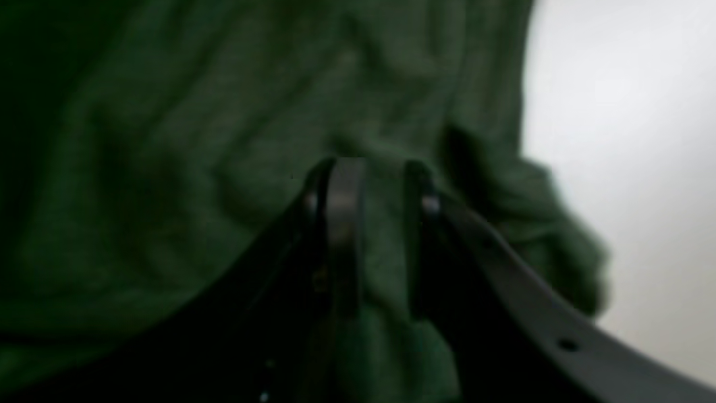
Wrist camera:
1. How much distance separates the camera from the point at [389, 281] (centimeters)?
It's 14.6 cm away.
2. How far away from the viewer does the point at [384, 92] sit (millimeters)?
Depth: 177 mm.
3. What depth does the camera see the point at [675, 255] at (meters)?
I'd estimate 0.147 m.
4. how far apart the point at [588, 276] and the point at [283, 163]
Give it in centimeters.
Roughly 14.2 cm in a straight line.
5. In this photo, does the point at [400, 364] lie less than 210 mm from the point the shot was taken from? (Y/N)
Y
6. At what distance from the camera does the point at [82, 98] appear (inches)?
About 7.8 in from the camera.
